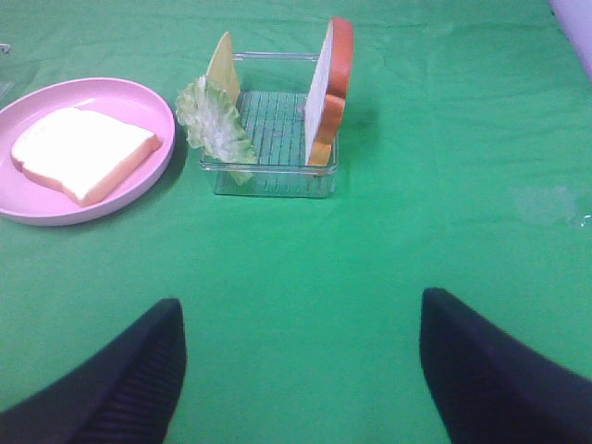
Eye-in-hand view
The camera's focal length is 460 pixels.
Measured from the fingertips, the top bread slice at (79, 153) is 42.6 cm away.
Projected onto the approach axis, the distance from the fingertips to the tray at (272, 115) comes to 44.7 cm.
The lateral shift required before the jaws line up with the tray at (272, 115) is 1.9 cm to the left.
